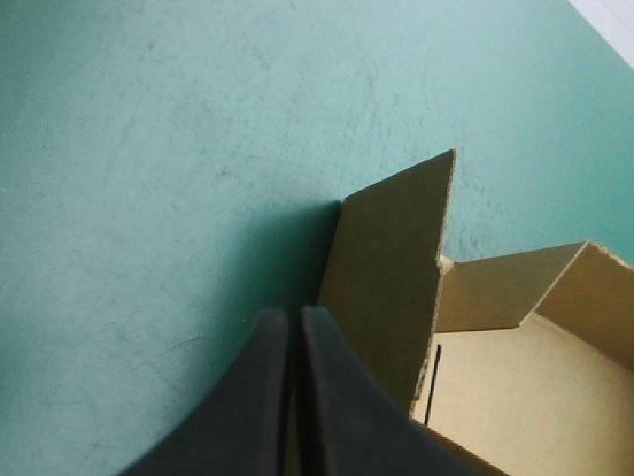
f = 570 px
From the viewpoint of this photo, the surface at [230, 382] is 0.09 m away.
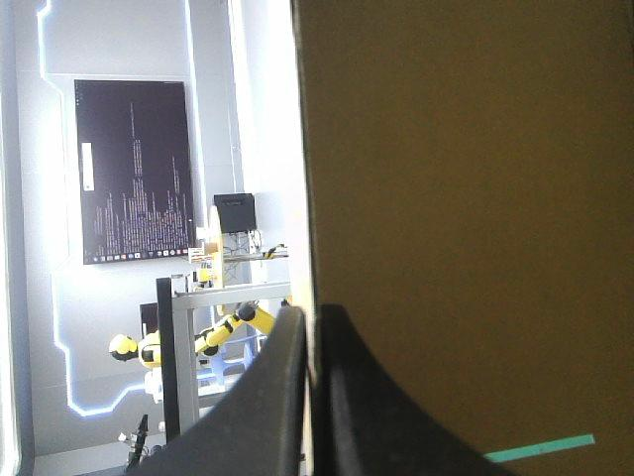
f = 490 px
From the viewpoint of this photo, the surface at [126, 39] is 5.63 m away.
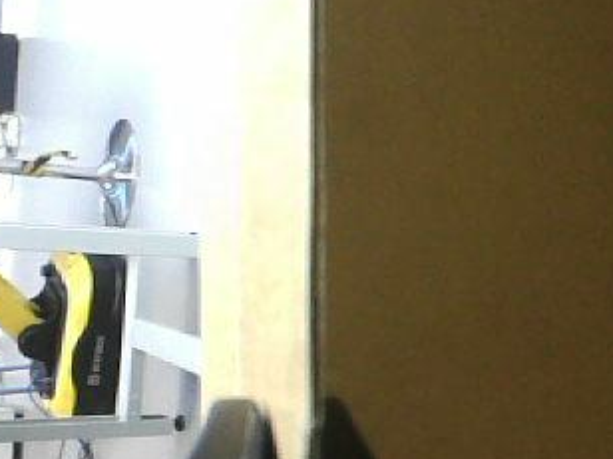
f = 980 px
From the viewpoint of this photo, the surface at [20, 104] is 5.64 m away.
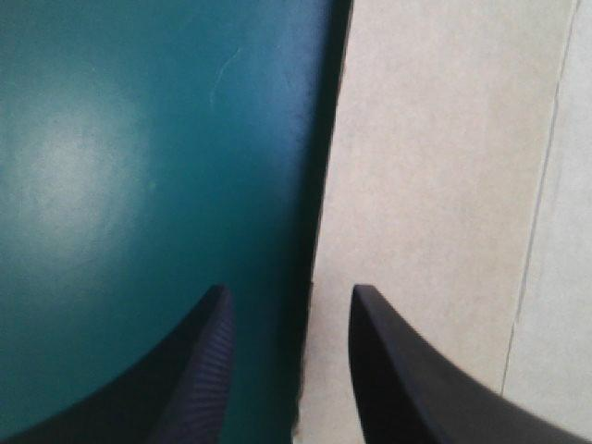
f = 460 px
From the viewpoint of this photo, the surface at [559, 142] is 0.19 m away.
